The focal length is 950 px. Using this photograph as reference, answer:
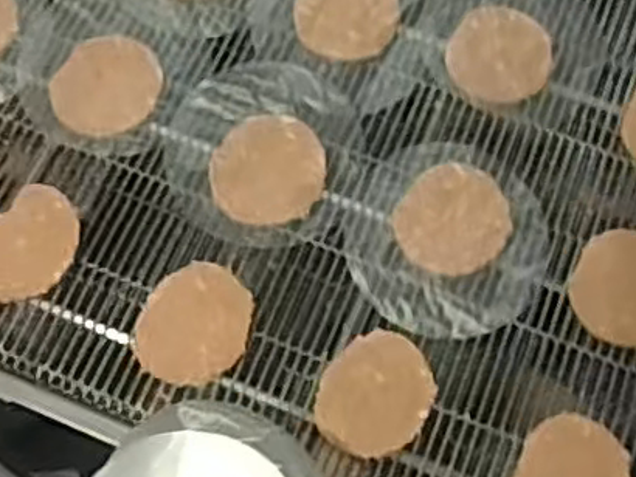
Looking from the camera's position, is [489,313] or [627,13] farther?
[627,13]

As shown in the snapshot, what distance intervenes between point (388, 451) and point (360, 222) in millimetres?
138

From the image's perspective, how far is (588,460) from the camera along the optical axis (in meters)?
0.538

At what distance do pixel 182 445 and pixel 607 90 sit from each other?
1.178ft

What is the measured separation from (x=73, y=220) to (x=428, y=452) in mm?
248

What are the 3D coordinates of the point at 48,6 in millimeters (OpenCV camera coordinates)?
(-178, -153, 625)

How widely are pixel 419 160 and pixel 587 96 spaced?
0.124 meters

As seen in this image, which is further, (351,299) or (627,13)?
(627,13)

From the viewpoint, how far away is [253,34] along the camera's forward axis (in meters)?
0.626

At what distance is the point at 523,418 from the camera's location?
54.9 centimetres

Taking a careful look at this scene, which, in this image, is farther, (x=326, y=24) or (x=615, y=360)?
(x=326, y=24)

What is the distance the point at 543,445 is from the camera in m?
0.540

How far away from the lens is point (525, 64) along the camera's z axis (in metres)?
0.619

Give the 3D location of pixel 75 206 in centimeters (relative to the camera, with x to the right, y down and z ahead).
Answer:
(-14.8, -2.0, 58.4)

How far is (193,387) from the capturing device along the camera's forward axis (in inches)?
21.45

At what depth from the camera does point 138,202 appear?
23.26 inches

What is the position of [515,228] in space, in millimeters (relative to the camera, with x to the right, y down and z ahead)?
(121, -6, 581)

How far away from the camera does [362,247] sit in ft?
1.909

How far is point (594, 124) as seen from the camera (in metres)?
0.619

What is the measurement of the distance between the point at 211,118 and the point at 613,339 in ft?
0.916

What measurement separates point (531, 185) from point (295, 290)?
0.161 meters
